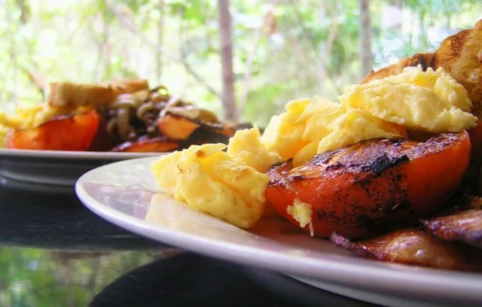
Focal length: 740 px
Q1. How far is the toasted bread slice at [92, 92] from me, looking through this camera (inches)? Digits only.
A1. 20.8

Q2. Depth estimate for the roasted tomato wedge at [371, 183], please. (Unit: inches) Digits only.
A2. 9.6

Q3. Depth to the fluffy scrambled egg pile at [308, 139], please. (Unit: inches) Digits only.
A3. 12.0

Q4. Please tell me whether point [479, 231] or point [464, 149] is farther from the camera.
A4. point [464, 149]

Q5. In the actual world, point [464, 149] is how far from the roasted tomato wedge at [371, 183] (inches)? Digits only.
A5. 1.3

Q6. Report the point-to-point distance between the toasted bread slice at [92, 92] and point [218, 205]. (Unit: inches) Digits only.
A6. 11.0

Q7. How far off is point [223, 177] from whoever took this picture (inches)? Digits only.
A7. 11.2

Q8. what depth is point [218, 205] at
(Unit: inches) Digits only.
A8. 10.8

